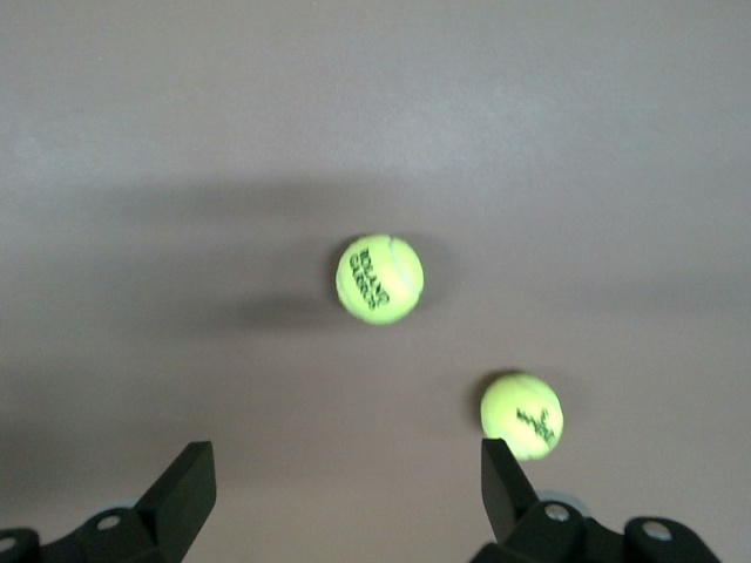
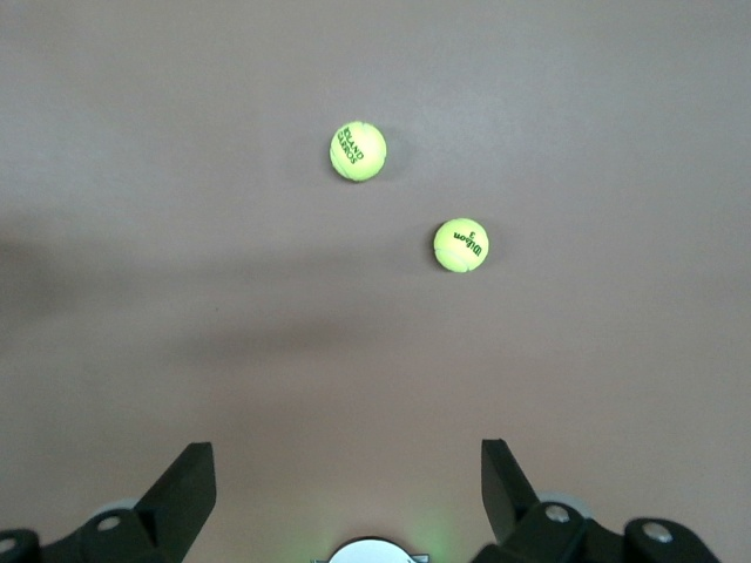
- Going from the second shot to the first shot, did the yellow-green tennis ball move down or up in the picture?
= down
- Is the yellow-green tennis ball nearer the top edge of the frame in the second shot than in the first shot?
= yes
